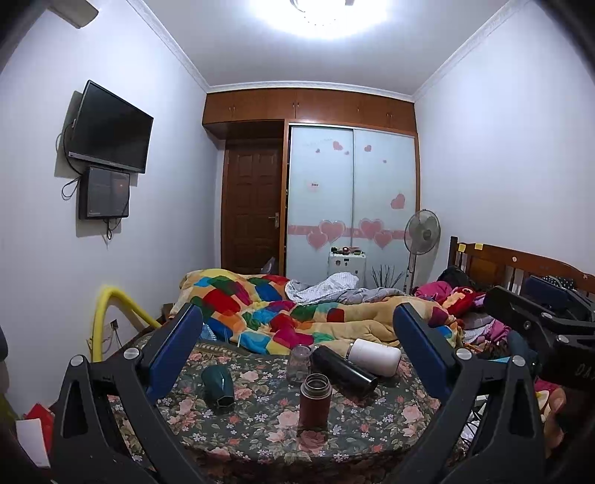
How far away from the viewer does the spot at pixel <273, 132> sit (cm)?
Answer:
272.9 cm
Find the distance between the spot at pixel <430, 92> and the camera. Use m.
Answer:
1.798 m
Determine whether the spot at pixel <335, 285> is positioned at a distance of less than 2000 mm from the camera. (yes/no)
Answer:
yes
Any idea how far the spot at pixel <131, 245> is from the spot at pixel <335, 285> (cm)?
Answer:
144.3 cm
